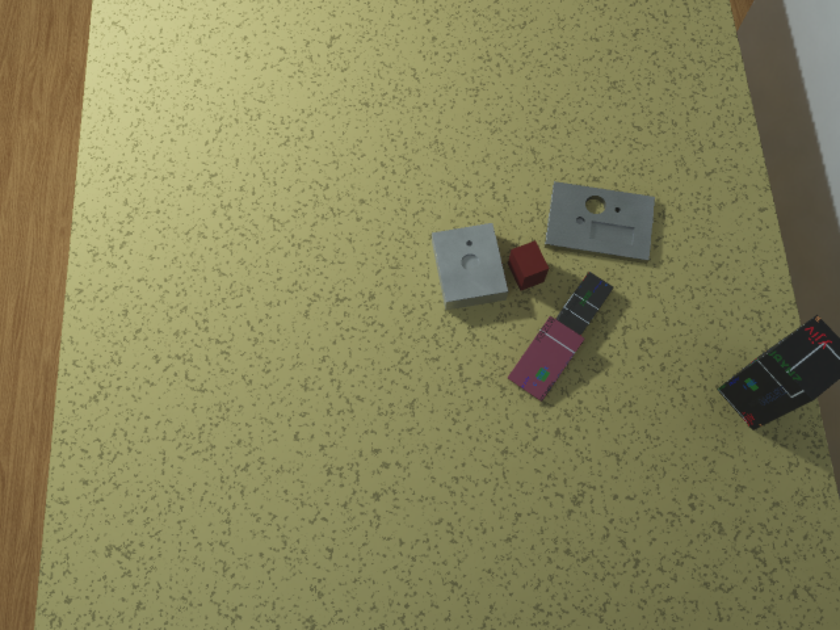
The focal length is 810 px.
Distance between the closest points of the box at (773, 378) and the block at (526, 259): 27.6 cm
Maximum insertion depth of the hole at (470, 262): 0.6 cm
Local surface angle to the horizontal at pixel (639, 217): 0 deg
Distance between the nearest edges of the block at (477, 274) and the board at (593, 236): 7.1 cm
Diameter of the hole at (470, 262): 2.6 cm
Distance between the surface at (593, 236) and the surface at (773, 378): 33.0 cm
